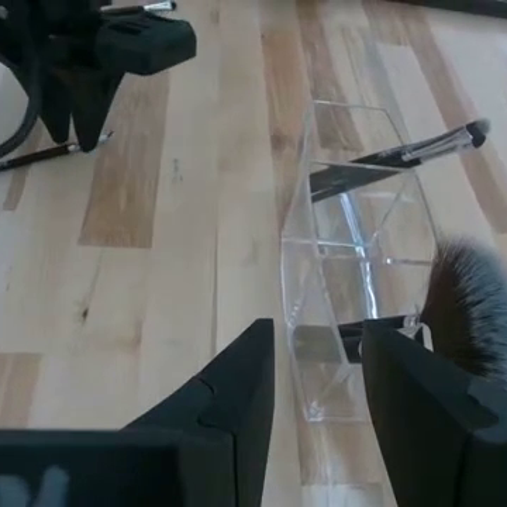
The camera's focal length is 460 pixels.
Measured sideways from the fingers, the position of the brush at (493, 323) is 6 cm to the right.
